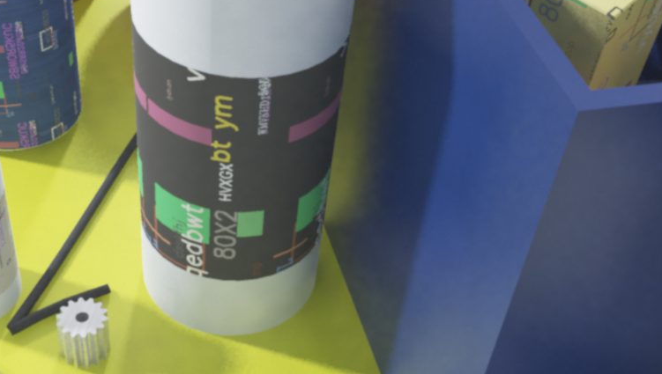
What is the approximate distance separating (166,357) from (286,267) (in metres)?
0.071

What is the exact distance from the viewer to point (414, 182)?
38.5cm

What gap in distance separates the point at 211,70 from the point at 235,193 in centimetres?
6.2

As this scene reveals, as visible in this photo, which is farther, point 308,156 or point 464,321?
point 308,156

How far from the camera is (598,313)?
13.18 inches

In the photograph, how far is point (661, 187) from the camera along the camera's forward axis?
29.4 centimetres

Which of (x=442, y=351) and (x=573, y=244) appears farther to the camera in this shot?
(x=442, y=351)

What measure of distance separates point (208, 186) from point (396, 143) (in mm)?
79

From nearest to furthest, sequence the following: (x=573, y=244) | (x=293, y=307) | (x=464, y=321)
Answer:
(x=573, y=244) < (x=464, y=321) < (x=293, y=307)

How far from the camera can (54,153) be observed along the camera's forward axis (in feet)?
1.795

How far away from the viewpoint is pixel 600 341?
0.348 m

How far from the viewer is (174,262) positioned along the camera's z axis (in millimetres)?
442

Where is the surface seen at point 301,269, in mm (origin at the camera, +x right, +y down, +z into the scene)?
(-14, 39, 459)

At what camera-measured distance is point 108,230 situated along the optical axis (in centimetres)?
50.9

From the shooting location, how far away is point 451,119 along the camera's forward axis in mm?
342

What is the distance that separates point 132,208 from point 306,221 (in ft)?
0.422

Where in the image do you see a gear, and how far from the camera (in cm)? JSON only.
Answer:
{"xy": [84, 333], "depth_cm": 43.1}

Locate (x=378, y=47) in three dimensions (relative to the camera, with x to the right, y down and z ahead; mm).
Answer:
(20, -58, 407)
